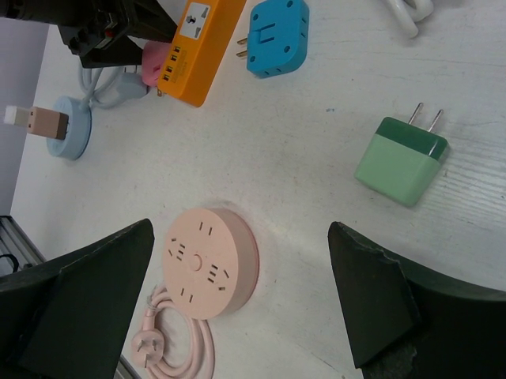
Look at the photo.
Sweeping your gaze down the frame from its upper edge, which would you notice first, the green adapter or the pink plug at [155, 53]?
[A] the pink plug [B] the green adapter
[A] the pink plug
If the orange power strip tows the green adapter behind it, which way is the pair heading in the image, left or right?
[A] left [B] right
[A] left
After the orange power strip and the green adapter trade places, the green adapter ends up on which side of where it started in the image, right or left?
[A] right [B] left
[B] left
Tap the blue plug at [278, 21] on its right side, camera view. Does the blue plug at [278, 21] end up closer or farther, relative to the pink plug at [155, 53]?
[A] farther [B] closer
[B] closer
